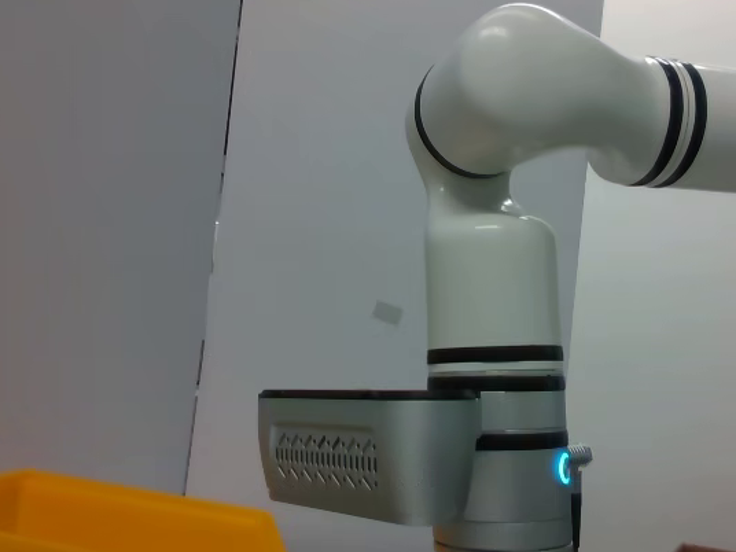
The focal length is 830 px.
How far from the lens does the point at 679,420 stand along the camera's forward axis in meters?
2.369

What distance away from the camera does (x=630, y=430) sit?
2383 mm

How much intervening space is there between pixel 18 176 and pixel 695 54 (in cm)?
183.9

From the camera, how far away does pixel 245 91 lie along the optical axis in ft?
3.070

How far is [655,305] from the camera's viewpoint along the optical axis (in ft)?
7.730

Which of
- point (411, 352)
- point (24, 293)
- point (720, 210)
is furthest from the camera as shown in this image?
point (720, 210)

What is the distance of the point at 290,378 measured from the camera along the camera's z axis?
35.78 inches

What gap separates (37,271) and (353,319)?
0.352 metres

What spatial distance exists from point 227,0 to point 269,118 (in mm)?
130

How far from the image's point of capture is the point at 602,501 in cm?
240.4

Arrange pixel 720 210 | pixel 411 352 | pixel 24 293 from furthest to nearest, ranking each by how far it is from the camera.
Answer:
pixel 720 210, pixel 411 352, pixel 24 293

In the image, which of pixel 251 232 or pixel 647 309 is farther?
pixel 647 309

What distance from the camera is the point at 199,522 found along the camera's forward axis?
0.525 metres

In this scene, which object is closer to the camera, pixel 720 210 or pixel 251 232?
pixel 251 232

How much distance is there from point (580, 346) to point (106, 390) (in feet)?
6.046

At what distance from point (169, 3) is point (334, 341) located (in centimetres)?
37.6

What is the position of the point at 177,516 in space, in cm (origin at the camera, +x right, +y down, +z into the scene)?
(-12.0, 15.3, 52.9)

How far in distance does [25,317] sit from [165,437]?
0.839 ft

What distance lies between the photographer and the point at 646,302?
2360mm

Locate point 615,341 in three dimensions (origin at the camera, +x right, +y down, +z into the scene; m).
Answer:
(0.706, 0.186, 2.379)

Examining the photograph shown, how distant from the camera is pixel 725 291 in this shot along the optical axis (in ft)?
7.600

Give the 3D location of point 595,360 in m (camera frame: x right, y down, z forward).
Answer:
(0.650, 0.242, 2.388)

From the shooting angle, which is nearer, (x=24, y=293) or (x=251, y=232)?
(x=24, y=293)
